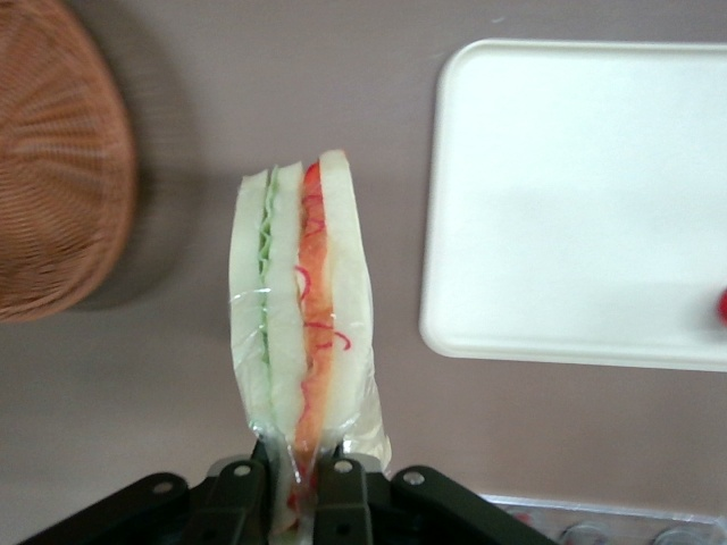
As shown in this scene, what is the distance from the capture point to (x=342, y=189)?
173 mm

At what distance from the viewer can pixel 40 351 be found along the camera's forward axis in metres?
0.46

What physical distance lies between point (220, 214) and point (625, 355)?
394mm

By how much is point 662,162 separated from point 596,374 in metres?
0.20

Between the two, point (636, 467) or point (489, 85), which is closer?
point (489, 85)

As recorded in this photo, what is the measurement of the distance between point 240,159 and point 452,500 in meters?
0.34

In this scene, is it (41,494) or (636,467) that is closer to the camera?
(636,467)

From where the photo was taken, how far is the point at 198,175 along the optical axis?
0.38m

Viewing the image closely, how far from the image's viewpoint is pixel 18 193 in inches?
15.14

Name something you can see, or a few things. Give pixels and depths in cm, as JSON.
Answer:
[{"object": "sandwich", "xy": [300, 319], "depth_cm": 14.0}]

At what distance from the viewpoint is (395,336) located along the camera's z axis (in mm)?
421

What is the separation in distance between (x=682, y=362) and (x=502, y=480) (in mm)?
211

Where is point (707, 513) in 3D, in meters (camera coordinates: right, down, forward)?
(0.356, 0.247, 0.461)

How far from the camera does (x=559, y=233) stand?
377 mm

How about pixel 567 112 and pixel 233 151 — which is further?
pixel 233 151

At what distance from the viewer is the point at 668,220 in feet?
1.20

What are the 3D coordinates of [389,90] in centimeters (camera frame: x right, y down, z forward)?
(1.8, -15.1, 35.1)

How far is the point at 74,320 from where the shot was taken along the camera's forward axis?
0.44m
